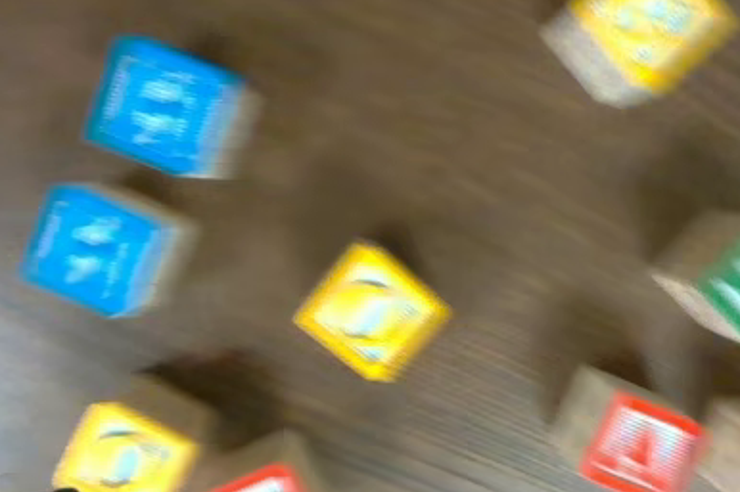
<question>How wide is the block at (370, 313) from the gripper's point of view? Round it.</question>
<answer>3 cm</answer>
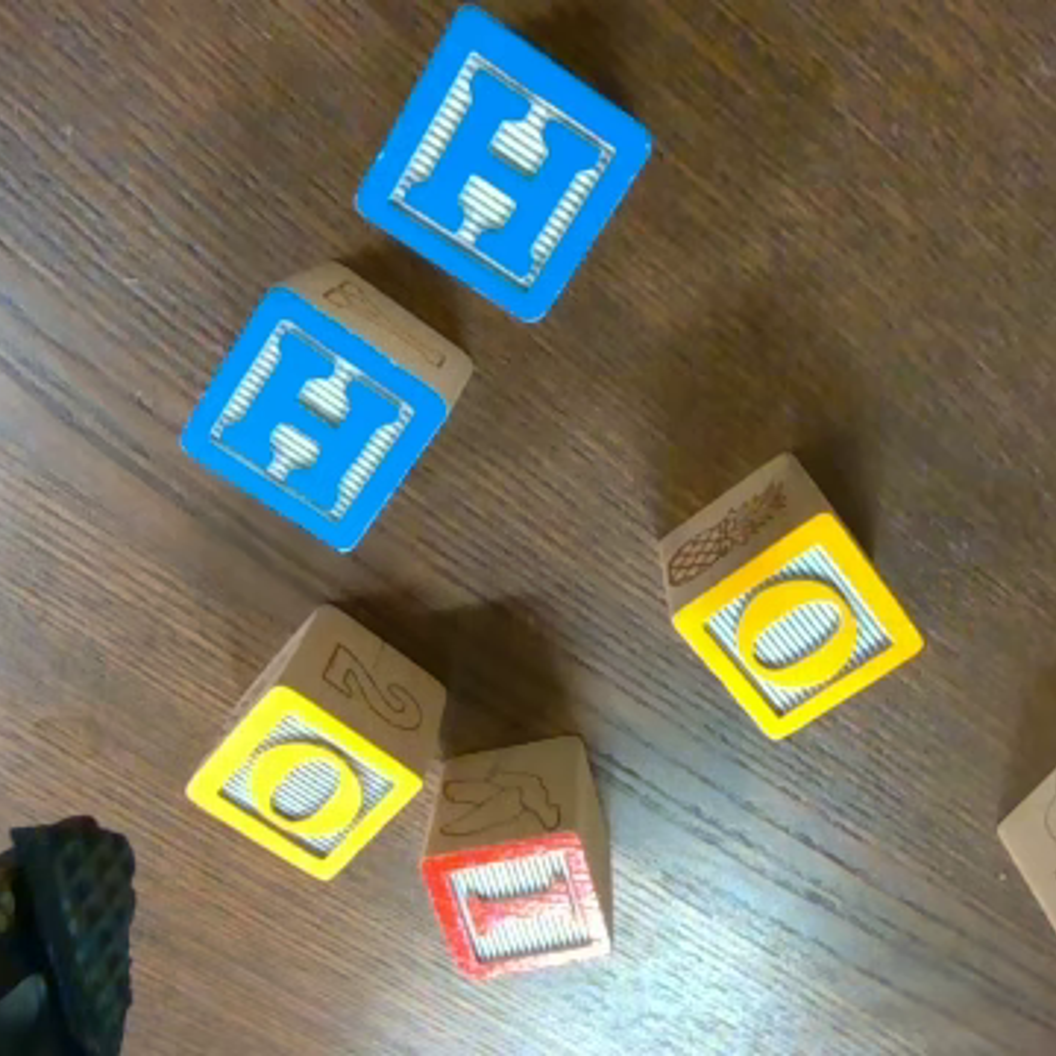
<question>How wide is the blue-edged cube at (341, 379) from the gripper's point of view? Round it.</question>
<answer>3 cm</answer>
